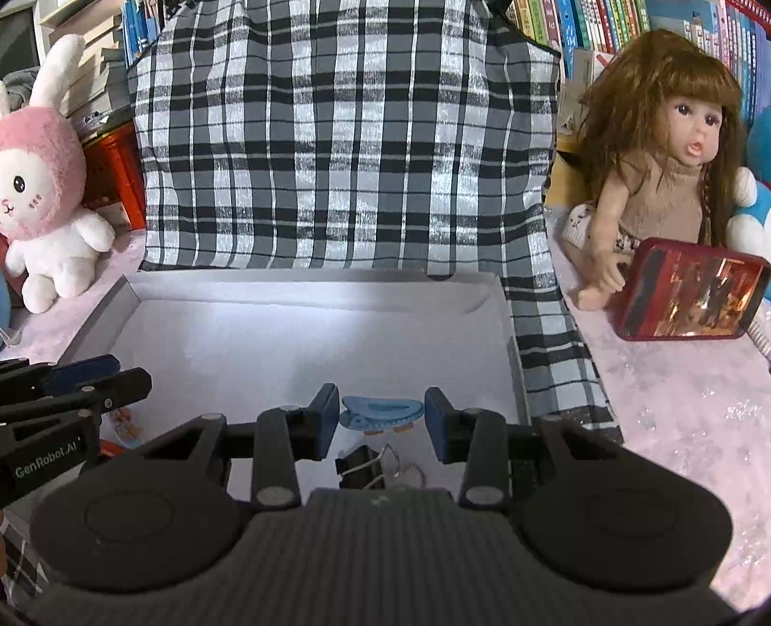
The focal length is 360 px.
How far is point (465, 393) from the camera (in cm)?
19.4
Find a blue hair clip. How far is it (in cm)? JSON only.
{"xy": [381, 413], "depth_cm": 13.6}
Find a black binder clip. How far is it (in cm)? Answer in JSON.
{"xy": [364, 467], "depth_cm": 15.3}
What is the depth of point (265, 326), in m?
0.240
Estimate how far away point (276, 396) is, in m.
0.200
